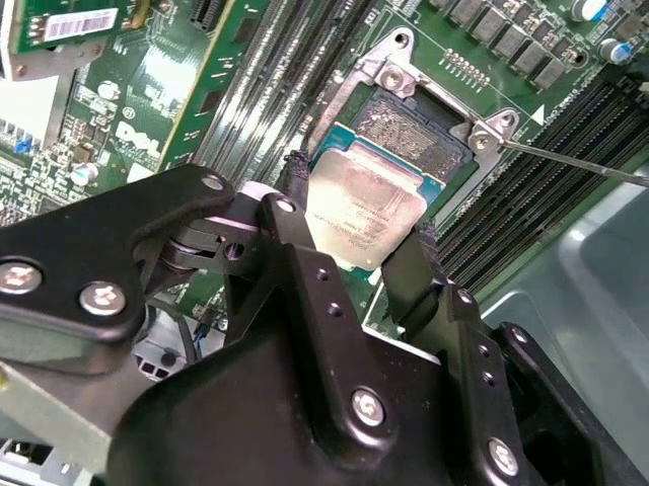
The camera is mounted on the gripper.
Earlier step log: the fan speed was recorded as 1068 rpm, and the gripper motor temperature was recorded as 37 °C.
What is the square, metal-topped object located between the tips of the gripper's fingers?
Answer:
A computer processor (CPU)
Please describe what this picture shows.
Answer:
A black robotic gripper is holding a processor over the socket of a green computer motherboard, with memory slots on either side.
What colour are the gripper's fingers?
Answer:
Black
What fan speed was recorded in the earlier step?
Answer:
1068 rpm
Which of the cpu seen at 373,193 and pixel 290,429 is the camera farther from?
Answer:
the cpu seen at 373,193
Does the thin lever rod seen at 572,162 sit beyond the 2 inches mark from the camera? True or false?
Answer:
true
